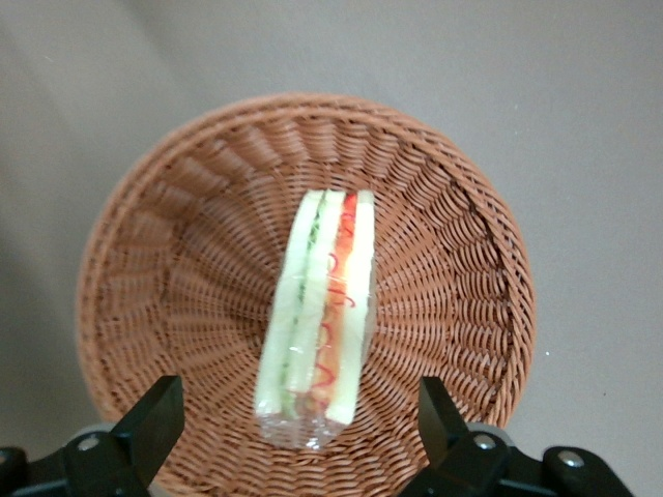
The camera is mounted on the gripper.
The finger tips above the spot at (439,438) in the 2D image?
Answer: yes
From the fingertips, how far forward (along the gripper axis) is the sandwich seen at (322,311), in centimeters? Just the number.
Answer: 4.8
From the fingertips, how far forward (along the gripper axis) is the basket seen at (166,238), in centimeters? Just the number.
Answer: 12.9
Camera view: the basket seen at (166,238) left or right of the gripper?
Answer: left
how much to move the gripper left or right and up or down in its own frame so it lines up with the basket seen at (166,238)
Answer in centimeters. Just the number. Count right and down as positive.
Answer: -10.6, -4.2
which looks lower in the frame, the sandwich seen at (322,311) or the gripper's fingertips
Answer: the gripper's fingertips
